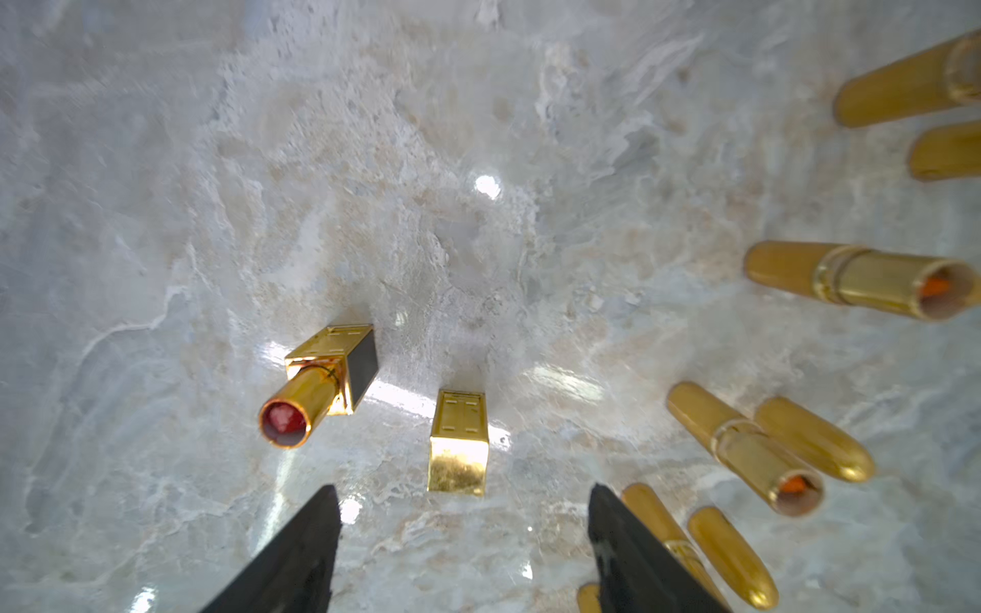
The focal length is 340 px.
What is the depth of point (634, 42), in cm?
13.2
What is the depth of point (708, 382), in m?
0.162
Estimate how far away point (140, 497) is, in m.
0.179
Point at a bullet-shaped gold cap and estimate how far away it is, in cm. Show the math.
Pixel: (727, 550)
Edges: (718, 572), (750, 547)
Apparent span = √((750 − 718)² + (572 − 547)²) = 41 px
Actual span ≈ 1.8 cm
Distance = focal length × actual span / apparent span = 340 × 1.8 / 41 = 14.9 cm
